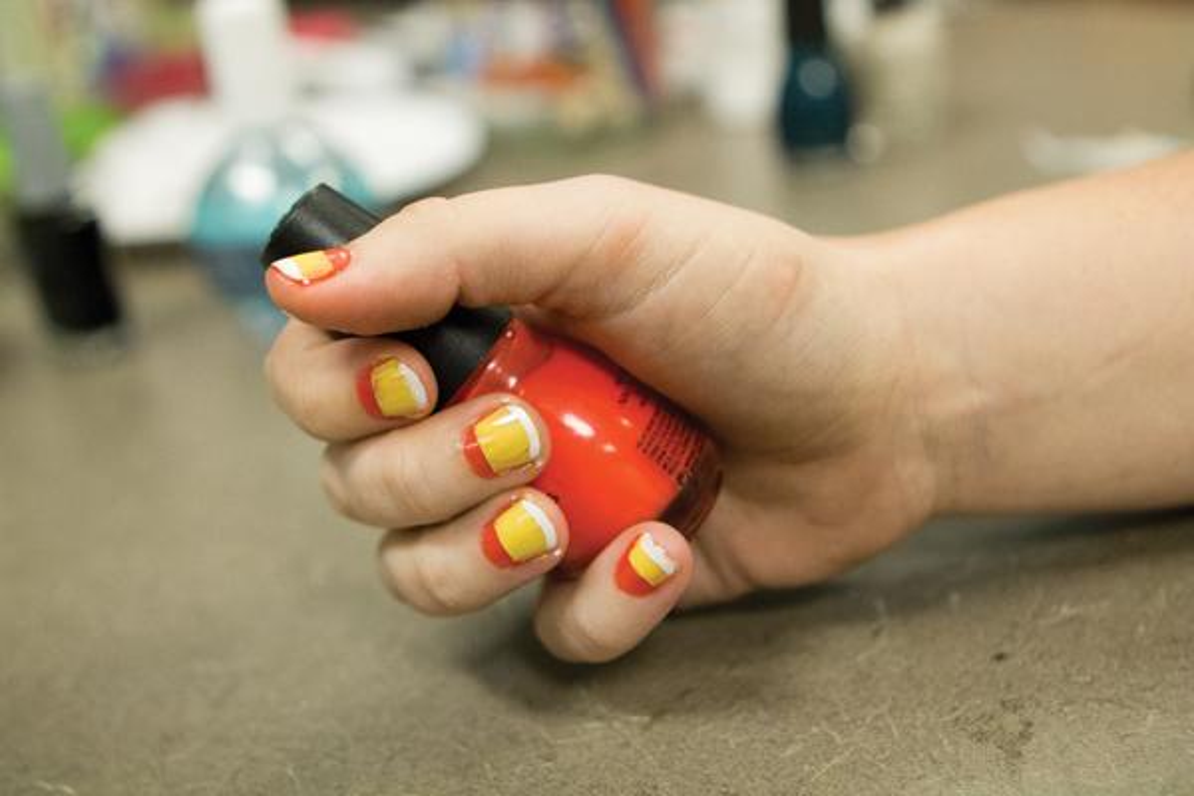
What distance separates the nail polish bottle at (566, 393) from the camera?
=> Around 28.7 centimeters
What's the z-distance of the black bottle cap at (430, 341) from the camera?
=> Around 28.5 centimeters
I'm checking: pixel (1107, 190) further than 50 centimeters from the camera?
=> Nope
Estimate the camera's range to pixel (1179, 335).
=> Around 31.2 centimeters
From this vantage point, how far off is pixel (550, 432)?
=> Around 28.5 centimeters
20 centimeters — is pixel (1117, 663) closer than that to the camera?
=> Nope
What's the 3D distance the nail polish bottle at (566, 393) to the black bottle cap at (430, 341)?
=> Around 2.1 centimeters
